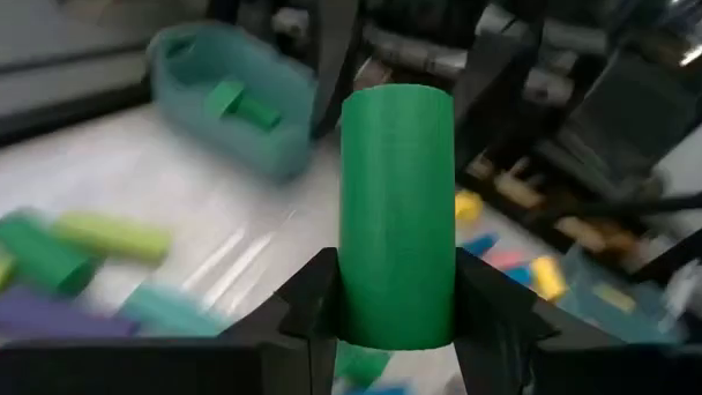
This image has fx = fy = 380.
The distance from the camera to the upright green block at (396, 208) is 82 mm.
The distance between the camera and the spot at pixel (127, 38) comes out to 2115 mm.
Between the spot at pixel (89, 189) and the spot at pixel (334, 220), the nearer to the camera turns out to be the spot at pixel (89, 189).
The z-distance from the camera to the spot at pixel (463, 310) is 85 mm.
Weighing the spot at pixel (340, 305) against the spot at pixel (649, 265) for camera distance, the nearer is the spot at pixel (340, 305).
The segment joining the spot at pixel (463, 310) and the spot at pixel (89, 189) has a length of 336 mm.
